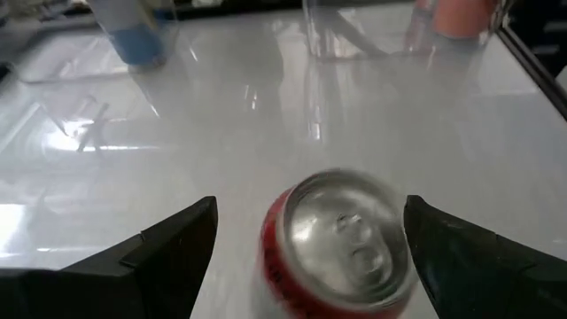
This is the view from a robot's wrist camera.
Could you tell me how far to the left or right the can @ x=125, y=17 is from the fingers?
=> left by 9 in
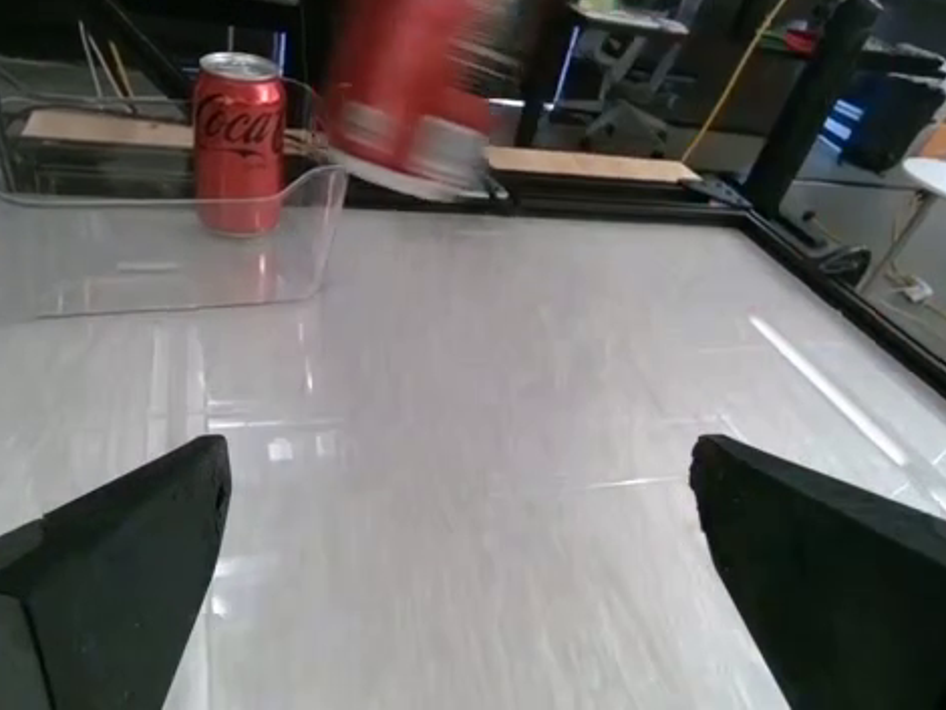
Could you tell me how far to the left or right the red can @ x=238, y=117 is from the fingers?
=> left by 5 in
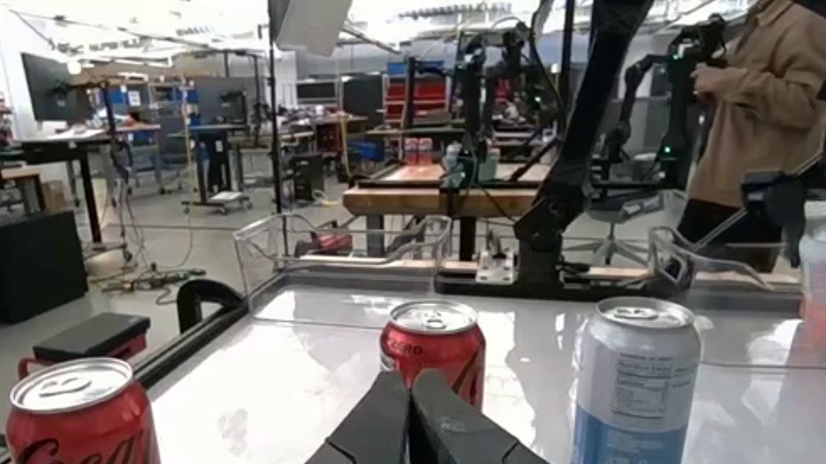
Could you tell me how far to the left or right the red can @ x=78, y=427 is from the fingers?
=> left by 6 in
